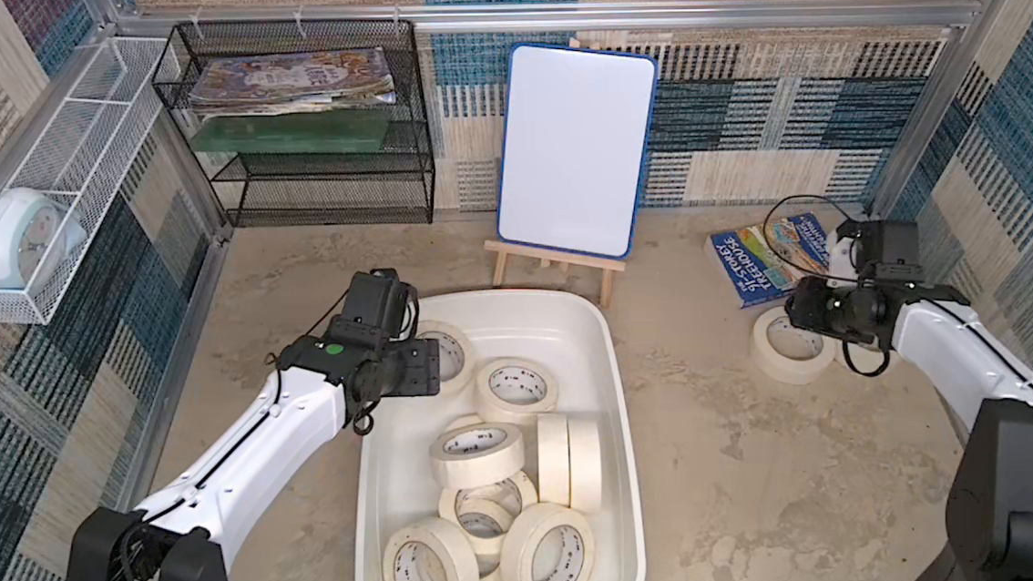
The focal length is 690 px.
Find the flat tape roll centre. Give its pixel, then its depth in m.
(478, 453), 0.815 m
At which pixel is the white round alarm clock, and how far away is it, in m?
(20, 239), 0.634 m
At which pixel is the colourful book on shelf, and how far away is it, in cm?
(237, 82), 85.7 cm
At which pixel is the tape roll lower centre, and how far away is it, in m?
(488, 511), 0.855 m
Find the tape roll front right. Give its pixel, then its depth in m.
(547, 553), 0.848 m
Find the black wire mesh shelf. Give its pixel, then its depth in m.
(327, 122), 1.060 m
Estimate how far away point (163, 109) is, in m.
0.90
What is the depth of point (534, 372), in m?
0.98
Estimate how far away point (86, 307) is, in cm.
90.0
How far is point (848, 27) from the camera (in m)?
1.02
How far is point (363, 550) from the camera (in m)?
0.78
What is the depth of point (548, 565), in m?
0.85
